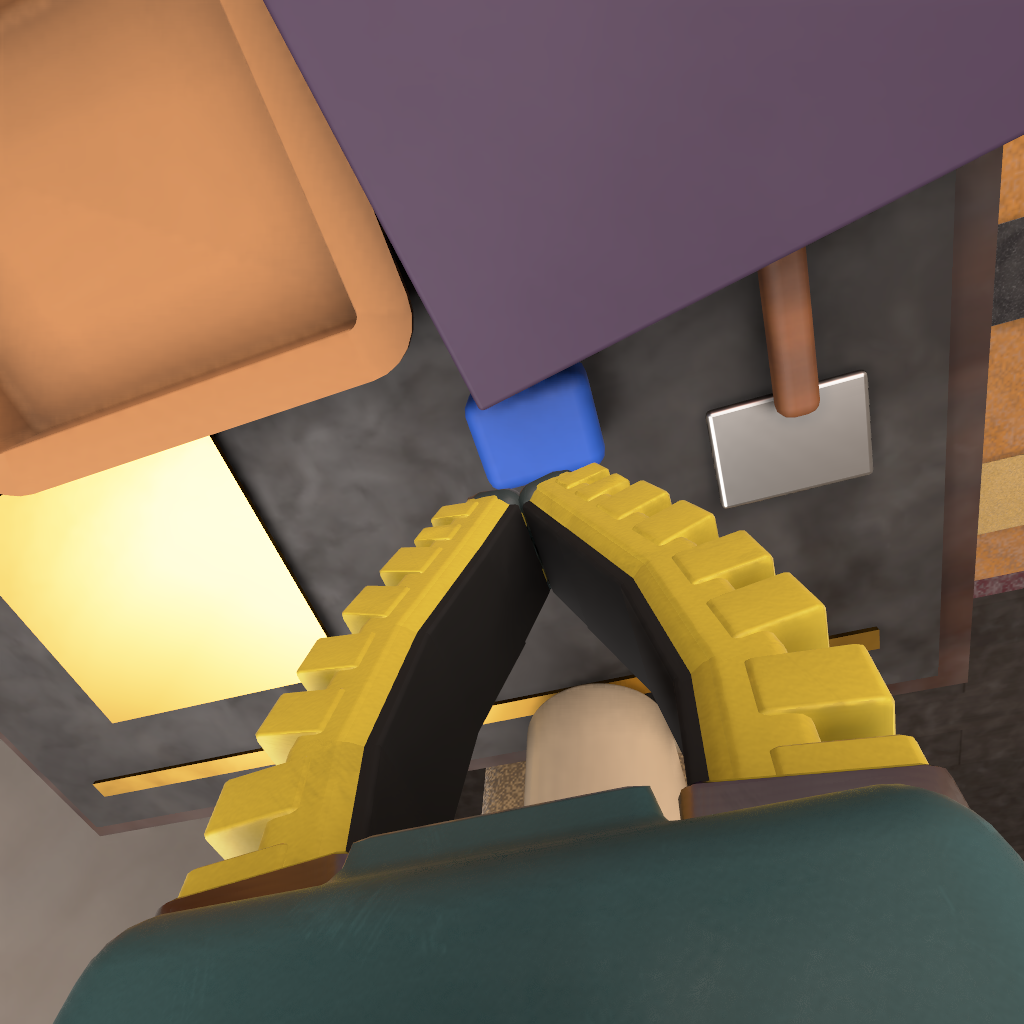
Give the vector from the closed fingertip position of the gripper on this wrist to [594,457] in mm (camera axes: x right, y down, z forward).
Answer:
(32, -31, 129)

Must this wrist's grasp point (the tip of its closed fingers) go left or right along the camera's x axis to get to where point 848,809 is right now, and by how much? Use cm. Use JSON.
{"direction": "right", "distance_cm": 1.9}

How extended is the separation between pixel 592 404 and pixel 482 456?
0.055 metres

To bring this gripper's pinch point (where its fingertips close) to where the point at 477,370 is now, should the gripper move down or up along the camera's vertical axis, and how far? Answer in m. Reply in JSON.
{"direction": "up", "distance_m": 0.058}

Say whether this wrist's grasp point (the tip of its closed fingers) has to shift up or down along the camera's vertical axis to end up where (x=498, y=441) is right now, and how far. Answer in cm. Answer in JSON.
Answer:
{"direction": "up", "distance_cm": 3.8}

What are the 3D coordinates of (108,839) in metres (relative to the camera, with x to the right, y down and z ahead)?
(-0.840, 0.681, 1.222)

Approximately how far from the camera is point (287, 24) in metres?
0.172

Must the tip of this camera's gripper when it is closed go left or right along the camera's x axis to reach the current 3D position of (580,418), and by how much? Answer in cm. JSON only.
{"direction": "right", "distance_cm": 2.4}

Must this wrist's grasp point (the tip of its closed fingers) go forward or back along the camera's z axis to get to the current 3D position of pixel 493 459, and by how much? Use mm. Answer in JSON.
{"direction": "forward", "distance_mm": 130}

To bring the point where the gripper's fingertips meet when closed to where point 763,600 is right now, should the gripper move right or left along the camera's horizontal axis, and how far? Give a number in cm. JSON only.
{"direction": "right", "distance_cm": 2.7}

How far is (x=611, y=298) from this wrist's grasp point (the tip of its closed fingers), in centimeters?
11.2

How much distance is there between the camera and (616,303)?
0.690 ft

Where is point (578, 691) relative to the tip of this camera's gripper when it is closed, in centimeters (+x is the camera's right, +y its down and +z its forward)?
(3.6, 10.8, 23.2)

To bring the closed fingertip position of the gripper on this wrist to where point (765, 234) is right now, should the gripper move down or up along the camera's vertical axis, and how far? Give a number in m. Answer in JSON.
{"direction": "up", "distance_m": 0.103}

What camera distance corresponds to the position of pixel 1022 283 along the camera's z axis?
945 mm

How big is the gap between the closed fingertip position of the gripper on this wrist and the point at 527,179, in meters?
0.127

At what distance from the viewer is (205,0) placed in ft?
0.719

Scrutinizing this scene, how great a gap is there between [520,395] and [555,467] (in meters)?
0.037

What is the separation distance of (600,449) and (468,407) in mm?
63

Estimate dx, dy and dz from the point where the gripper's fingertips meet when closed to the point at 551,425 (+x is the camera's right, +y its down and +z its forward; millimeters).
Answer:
(12, -45, 121)
